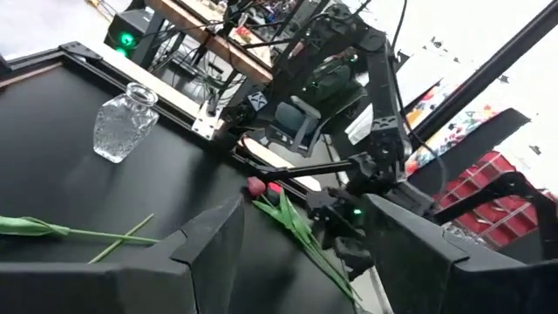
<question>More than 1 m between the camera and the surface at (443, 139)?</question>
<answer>Yep</answer>
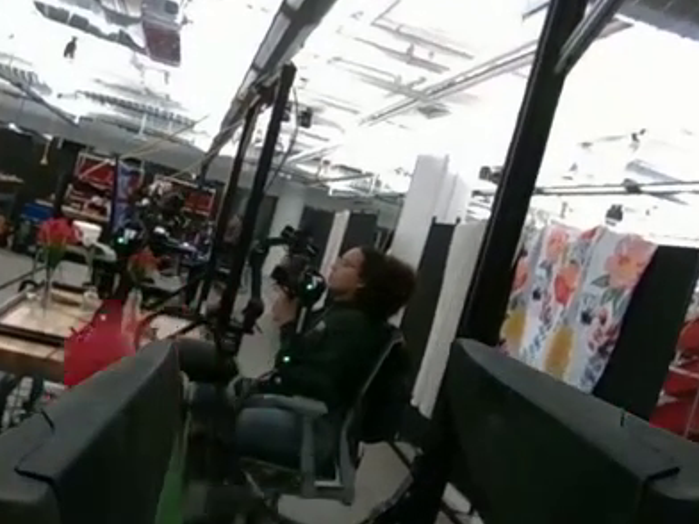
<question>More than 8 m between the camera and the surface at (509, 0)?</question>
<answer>Nope</answer>
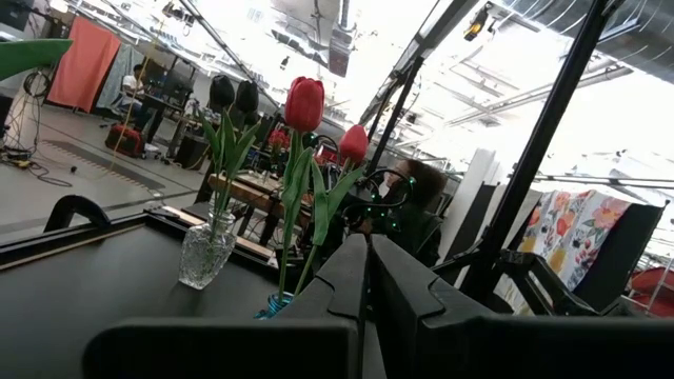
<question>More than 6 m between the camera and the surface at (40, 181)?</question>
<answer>Nope</answer>
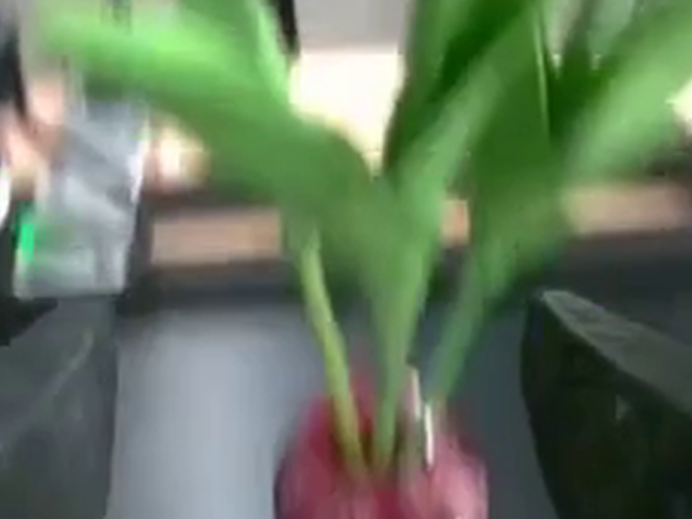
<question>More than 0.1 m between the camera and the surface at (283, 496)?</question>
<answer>Yep</answer>
